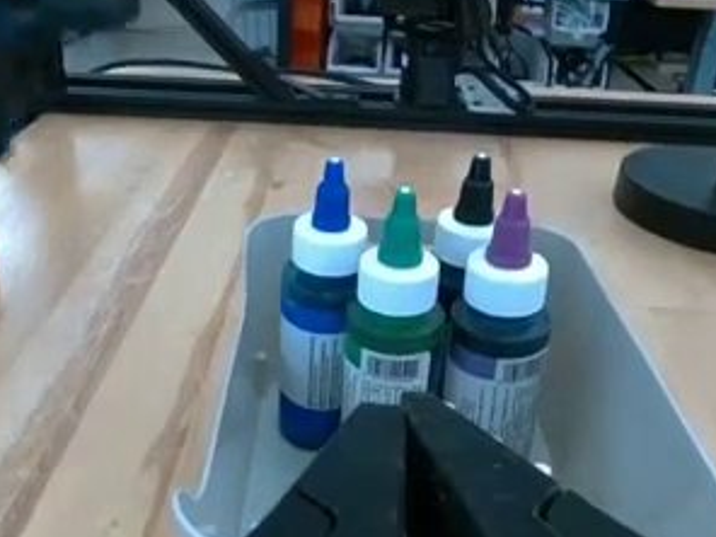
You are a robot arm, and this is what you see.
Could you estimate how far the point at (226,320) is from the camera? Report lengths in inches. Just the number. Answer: 16.3
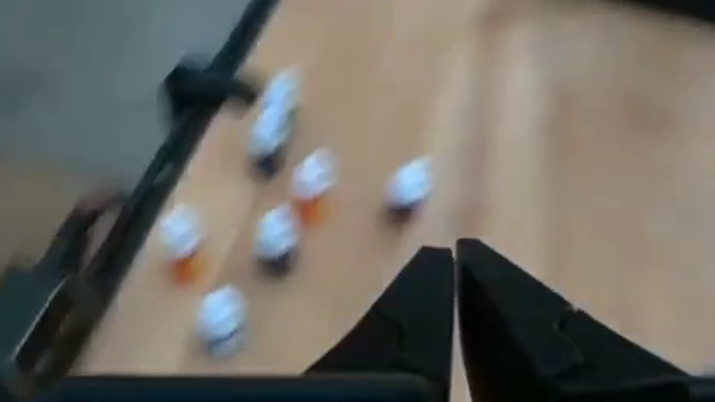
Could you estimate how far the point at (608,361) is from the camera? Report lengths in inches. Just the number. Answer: 2.4
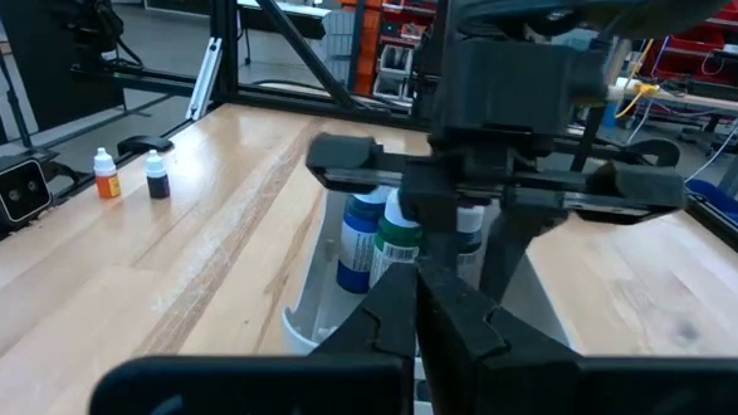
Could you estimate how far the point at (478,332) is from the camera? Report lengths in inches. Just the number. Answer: 2.6
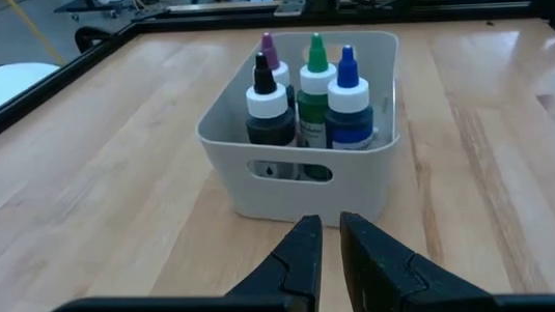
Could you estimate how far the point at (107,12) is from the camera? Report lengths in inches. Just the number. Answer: 146.3
